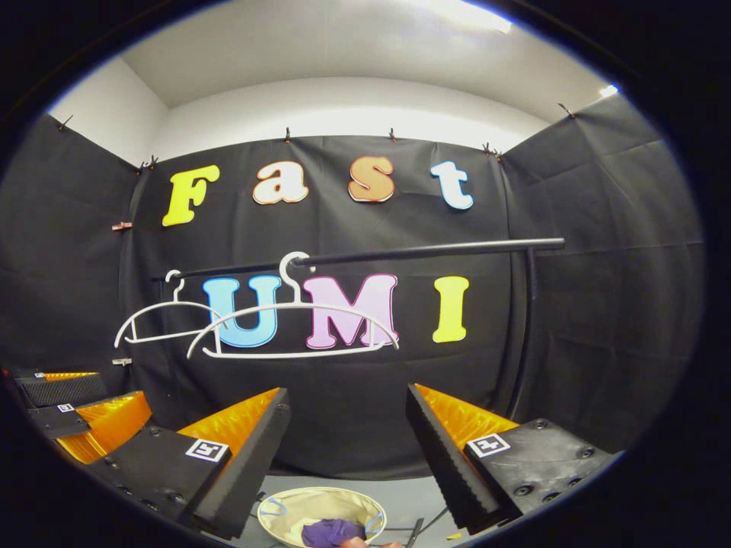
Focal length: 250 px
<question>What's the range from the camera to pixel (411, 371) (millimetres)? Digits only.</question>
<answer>866</answer>
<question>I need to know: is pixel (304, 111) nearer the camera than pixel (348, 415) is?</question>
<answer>no</answer>
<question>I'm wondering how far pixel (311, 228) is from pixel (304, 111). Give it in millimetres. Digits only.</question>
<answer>883</answer>
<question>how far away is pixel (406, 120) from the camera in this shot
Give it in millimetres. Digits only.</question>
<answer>1145</answer>
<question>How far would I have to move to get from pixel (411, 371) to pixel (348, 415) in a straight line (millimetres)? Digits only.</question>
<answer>322</answer>
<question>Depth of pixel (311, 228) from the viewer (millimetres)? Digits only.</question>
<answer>924</answer>
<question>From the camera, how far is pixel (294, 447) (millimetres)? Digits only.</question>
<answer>765</answer>
